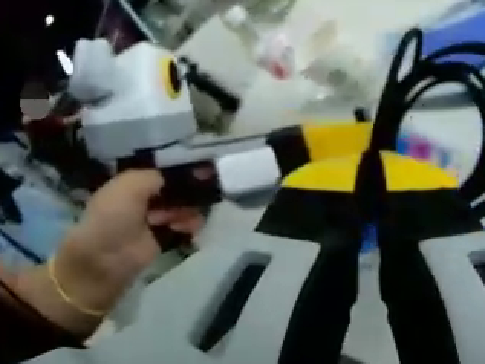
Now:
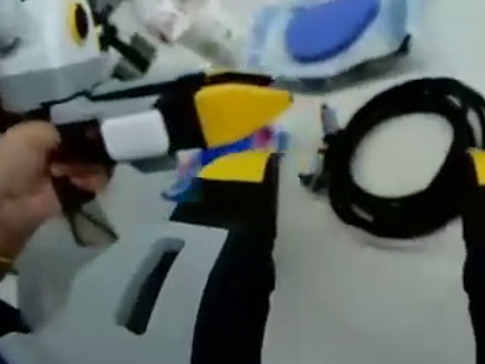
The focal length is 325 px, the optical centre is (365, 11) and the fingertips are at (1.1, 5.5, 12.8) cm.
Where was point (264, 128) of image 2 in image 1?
[421, 145]
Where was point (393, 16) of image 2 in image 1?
out of view
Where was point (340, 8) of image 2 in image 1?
[478, 25]
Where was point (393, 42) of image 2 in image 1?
out of view
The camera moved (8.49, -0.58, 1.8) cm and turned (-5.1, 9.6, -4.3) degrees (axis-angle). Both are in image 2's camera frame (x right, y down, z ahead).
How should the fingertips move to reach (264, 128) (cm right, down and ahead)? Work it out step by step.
Same point in image 1: (421, 145)
Lens distortion: too large to triangulate
Estimated depth ~ 26.4 cm
Right of the camera ~ -8.9 cm
Down from the camera ~ 10.4 cm
Offset = (right, down, depth) - fingertips = (-8.9, 10.4, 26.4) - (1.1, 5.5, 12.8) = (-10.0, 4.9, 13.6) cm
Would the fingertips close on that exact spot? no
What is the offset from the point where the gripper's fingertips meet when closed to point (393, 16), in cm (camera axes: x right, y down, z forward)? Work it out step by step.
Same point in image 1: out of view, so can't triangulate
Estimated depth ~ 26.0 cm
Right of the camera = (x - centre x) * depth / focal length = (393 - 365) * 26.0 / 325 = 2.2 cm
Down from the camera = (y - centre y) * depth / focal length = (16 - 11) * 26.0 / 325 = 0.4 cm
Offset = (right, down, depth) - fingertips = (2.2, 0.4, 26.0) - (1.1, 5.5, 12.8) = (1.1, -5.1, 13.2) cm
Would the fingertips close on that exact spot? no
